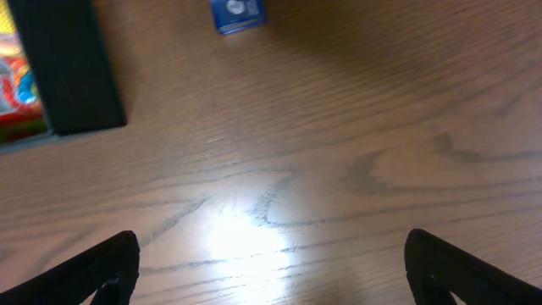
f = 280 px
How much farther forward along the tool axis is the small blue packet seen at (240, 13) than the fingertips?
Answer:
Approx. 15.3cm
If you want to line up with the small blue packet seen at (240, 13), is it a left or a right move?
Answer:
Left
